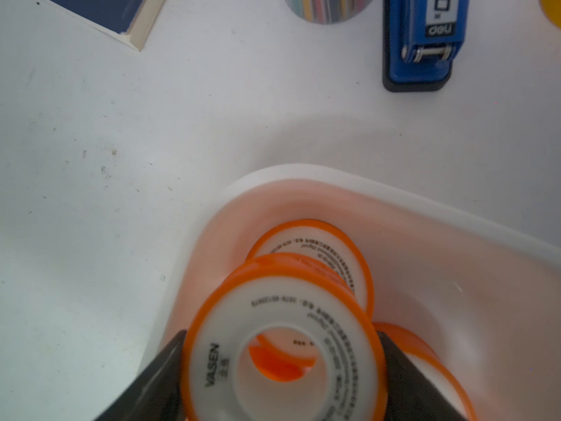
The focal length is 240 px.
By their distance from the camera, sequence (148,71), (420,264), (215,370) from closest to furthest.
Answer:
(215,370) < (420,264) < (148,71)

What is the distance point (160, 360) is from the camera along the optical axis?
75mm

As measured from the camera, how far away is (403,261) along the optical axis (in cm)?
13.5

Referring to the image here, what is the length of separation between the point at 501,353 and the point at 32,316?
12.55 inches

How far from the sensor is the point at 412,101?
14.7 centimetres

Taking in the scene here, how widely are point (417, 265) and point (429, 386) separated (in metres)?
0.079

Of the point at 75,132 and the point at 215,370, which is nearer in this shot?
the point at 215,370

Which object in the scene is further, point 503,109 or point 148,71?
point 148,71

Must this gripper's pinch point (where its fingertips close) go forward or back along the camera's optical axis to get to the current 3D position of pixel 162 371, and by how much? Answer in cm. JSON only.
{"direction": "back", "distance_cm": 2.5}

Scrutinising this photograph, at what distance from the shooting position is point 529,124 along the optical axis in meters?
0.136

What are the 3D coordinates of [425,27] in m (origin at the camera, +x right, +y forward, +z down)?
(0.071, 0.117, -0.084)

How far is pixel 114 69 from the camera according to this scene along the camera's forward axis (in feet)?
0.601

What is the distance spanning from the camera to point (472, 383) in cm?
12.9

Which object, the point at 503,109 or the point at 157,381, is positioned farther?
the point at 503,109

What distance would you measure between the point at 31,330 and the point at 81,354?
0.049 meters

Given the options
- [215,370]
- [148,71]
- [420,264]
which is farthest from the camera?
[148,71]

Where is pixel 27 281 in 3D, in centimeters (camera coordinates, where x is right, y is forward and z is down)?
(-20.3, 18.5, 5.3)

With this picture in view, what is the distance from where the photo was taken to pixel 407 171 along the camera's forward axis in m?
0.145

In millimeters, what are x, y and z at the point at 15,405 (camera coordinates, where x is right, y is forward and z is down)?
(-206, 180, 141)

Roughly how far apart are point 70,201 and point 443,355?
0.273 m

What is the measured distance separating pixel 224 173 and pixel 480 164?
0.157 m

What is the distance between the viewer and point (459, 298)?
0.133 metres

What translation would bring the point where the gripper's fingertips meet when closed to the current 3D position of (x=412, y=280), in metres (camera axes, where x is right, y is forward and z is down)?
(0.076, 0.040, -0.013)

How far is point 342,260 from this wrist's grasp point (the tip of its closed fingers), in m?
0.048

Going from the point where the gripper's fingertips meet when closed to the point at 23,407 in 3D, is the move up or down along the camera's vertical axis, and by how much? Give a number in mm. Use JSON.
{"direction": "down", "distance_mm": 92}

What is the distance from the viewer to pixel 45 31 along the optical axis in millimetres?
196

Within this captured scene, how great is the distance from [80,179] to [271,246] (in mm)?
168
